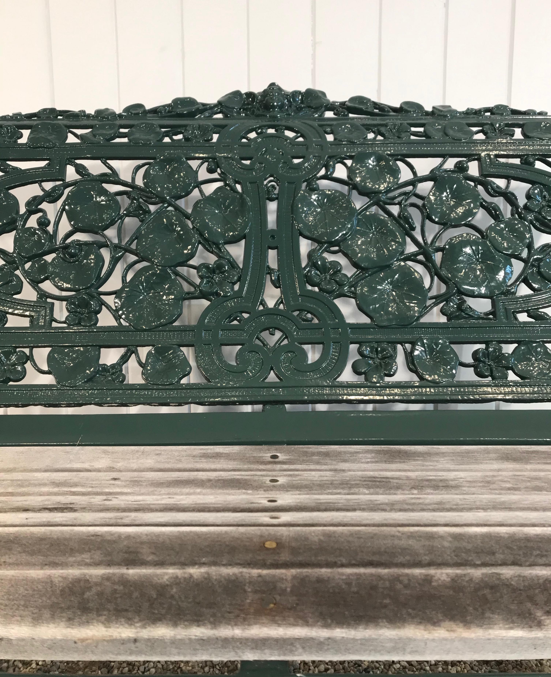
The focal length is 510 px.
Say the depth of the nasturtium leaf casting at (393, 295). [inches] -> Around 25.7 inches.
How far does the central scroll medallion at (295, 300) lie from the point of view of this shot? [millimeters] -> Maybe 651 millimeters.
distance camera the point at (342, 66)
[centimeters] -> It's roughly 77.6 centimeters from the lens.
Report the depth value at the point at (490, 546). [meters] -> Roughly 0.428 meters.
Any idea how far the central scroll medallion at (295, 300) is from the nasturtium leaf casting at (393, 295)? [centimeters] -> That's roughly 12.6 centimeters.
